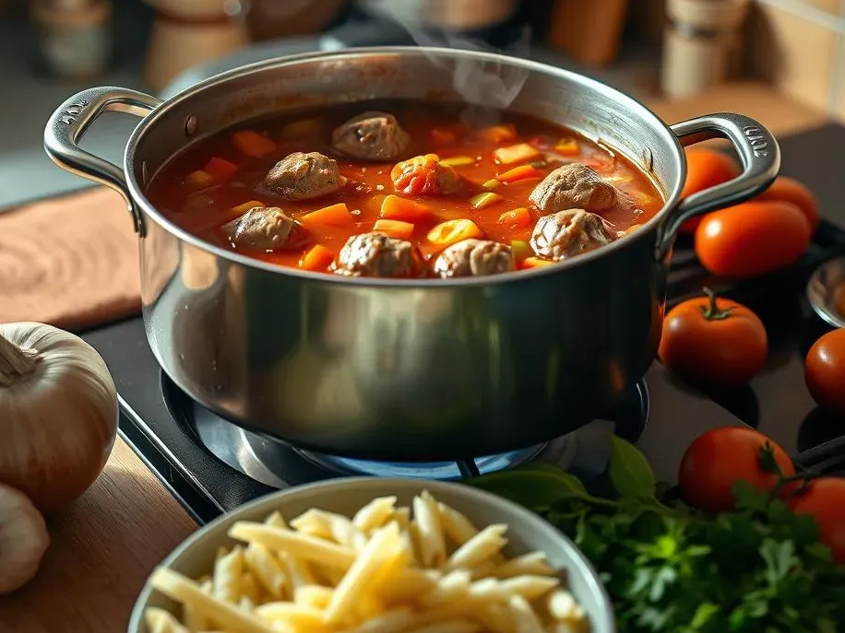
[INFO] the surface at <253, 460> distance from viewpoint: 1.11 metres.
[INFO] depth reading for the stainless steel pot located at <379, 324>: 0.98 metres.
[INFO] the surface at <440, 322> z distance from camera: 0.98 metres.
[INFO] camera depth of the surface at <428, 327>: 0.98 metres.
